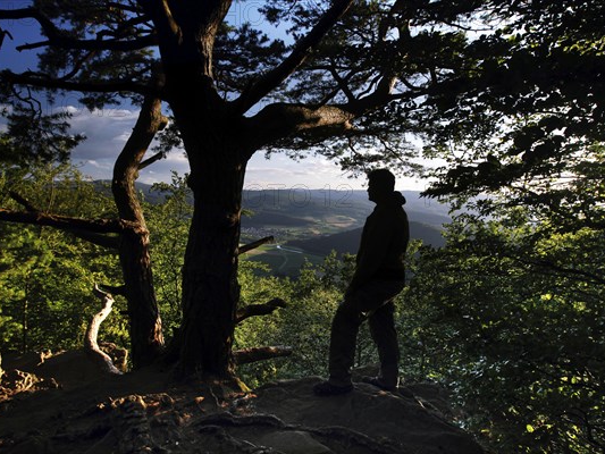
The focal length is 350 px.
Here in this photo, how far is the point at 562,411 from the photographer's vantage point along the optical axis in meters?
2.55

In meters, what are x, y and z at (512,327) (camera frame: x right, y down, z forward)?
(1.97, 0.94, 3.27)

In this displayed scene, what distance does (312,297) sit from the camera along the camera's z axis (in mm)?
24553

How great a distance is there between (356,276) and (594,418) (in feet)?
8.58

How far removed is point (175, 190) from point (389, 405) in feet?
60.7

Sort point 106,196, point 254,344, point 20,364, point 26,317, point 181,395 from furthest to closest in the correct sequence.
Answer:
point 254,344
point 106,196
point 26,317
point 20,364
point 181,395

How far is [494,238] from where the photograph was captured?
461cm

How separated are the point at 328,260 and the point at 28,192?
55.3 feet

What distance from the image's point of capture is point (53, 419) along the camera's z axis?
3795 millimetres

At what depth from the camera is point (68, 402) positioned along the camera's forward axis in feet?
14.0

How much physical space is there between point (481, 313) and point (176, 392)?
358 cm

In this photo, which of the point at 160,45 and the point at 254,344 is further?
the point at 254,344

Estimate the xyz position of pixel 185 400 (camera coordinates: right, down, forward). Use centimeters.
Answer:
(-133, 198, 406)

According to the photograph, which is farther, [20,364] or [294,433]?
[20,364]

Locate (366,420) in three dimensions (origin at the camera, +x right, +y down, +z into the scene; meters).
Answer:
(0.64, 1.93, 3.52)

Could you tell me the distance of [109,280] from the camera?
19.6 meters

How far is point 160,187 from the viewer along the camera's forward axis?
19.3m

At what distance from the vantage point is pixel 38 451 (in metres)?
3.11

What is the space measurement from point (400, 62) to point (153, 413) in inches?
172

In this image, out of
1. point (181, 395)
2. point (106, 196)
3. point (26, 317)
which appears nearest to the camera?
point (181, 395)

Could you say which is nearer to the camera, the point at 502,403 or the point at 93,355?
the point at 502,403

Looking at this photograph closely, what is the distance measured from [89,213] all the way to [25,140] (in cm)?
1702

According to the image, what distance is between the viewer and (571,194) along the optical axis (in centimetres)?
365
